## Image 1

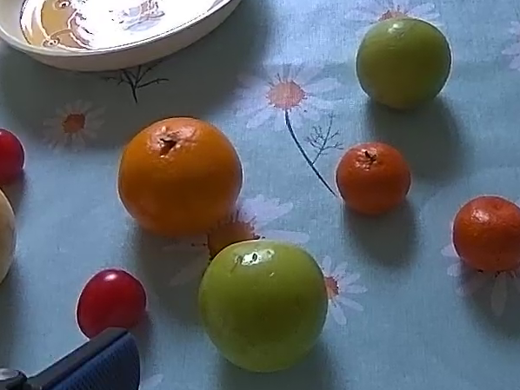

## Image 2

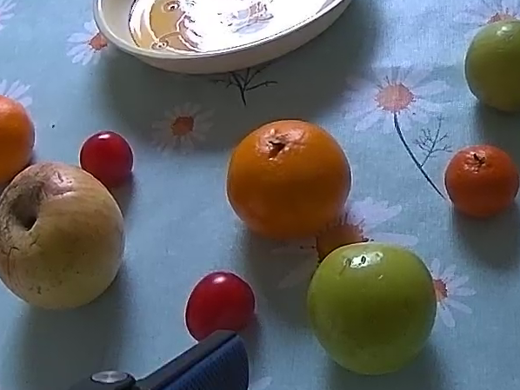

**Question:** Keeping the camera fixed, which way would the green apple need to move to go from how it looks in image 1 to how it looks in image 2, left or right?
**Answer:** Right.

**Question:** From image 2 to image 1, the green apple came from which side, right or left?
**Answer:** Right.

